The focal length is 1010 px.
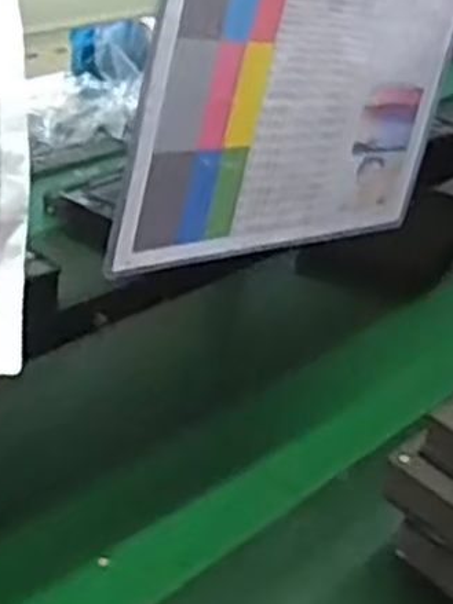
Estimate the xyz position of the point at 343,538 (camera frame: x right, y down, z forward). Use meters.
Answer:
(0.086, 0.175, 0.795)

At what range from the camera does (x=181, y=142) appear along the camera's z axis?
1.759 feet

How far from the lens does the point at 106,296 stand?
43.54 inches

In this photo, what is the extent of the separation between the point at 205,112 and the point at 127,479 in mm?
401

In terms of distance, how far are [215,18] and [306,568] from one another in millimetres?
425

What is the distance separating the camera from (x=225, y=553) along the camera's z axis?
30.41 inches

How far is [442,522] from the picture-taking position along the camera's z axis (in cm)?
70.6

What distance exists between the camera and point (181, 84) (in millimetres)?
516

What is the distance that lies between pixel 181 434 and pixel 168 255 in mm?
393

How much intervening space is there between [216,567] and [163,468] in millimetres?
132

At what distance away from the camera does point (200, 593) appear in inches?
28.95

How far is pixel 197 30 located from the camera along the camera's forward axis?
51.1 cm

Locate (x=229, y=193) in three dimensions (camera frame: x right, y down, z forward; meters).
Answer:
(0.002, -0.064, 0.592)

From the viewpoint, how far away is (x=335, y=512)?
81.9cm

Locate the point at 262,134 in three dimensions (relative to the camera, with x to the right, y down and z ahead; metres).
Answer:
(0.021, -0.100, 0.595)

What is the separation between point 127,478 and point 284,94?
0.391 m

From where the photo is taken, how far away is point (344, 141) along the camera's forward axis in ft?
2.155
